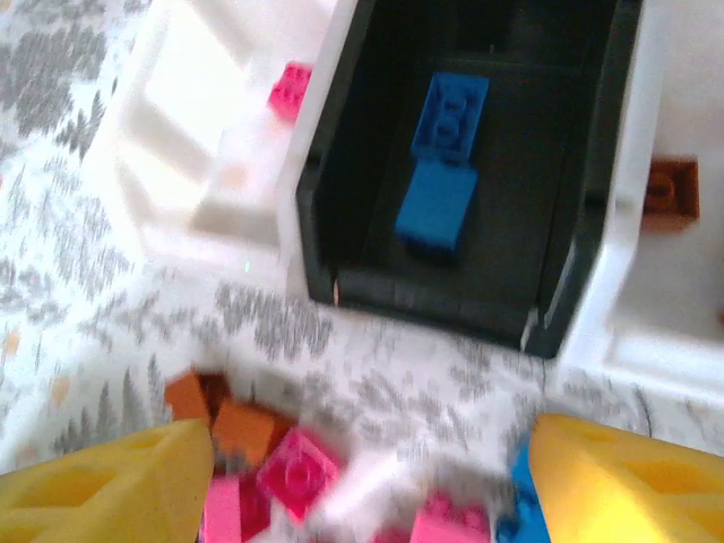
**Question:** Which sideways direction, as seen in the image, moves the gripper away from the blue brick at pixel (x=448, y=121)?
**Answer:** left

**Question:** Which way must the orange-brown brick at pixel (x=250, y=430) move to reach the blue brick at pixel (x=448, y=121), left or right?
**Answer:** right

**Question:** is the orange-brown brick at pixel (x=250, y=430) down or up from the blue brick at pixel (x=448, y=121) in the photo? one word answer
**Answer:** down

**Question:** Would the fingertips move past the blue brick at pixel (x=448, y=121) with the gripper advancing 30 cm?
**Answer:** Yes.

